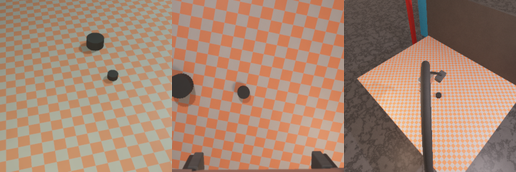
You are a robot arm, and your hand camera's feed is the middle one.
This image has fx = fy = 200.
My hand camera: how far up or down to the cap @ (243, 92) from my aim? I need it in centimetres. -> 0.1 centimeters up
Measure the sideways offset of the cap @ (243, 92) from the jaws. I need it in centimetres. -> 0.9 centimeters to the left
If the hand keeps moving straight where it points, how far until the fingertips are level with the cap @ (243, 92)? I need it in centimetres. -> approx. 25.5 centimeters
